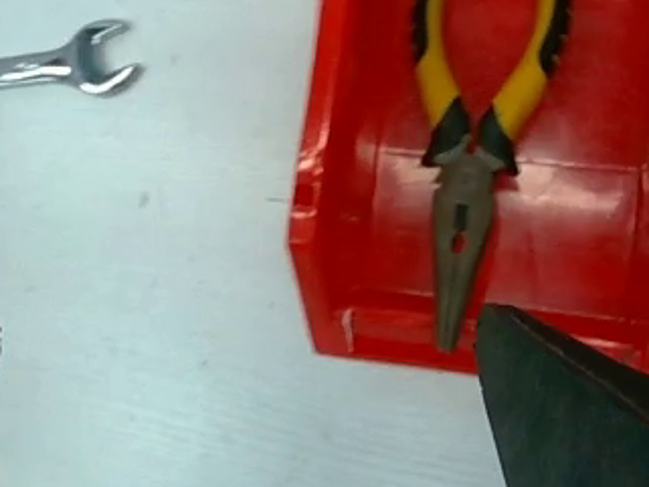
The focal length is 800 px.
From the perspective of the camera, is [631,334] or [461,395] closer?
[631,334]

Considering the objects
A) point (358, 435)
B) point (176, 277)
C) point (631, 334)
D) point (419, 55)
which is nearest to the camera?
point (631, 334)

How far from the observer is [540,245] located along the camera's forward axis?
307 mm

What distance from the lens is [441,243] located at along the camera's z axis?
0.903ft

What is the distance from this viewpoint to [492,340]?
0.145 metres

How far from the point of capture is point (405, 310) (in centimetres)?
28.0

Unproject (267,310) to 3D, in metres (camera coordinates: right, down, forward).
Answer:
(-0.024, 0.028, 0.334)

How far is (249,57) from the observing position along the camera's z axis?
34.1 cm

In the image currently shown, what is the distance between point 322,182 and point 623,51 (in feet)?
0.437

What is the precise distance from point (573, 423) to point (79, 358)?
283 millimetres

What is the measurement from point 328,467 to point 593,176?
0.152m

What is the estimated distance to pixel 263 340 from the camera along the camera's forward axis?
334 millimetres

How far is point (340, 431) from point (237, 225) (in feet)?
0.310

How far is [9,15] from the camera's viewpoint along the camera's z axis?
370 millimetres

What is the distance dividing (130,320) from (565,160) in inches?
7.56

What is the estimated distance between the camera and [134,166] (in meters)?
0.351

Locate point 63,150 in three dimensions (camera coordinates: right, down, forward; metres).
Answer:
(-0.122, -0.043, 0.360)

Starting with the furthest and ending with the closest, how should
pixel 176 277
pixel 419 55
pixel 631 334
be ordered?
1. pixel 176 277
2. pixel 419 55
3. pixel 631 334

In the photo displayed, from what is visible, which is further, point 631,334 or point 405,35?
point 405,35

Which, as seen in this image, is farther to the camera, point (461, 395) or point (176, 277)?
point (176, 277)

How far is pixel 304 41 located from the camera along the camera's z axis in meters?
0.336

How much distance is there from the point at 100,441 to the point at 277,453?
82 mm

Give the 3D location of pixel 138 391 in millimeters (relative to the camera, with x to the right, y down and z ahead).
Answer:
(-82, 65, 346)
